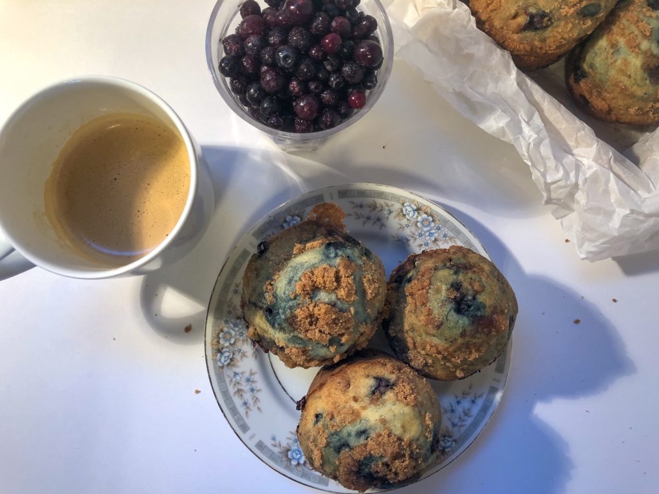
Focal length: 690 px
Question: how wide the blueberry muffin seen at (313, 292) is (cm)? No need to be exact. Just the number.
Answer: 7

